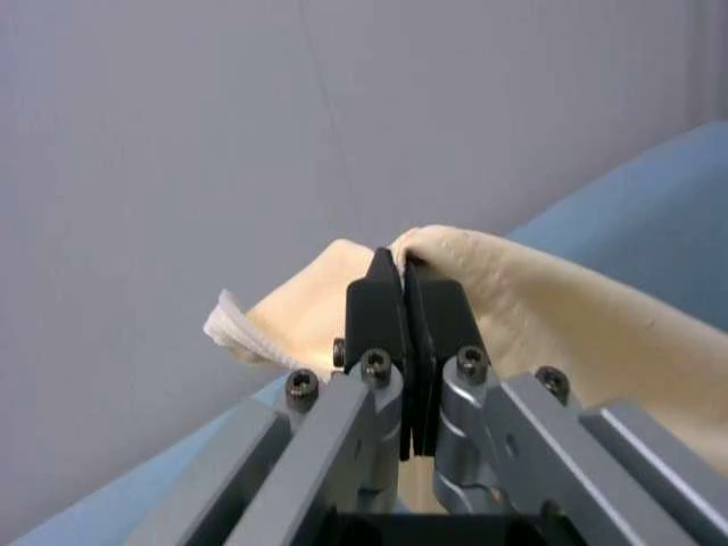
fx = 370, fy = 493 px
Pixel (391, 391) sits 9.0 cm from the camera.
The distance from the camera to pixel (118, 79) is 46.8 cm.
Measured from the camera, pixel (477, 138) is 63.2 cm away.
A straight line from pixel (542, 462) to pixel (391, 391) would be 3.4 cm long.
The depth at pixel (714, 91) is 73.0 cm.
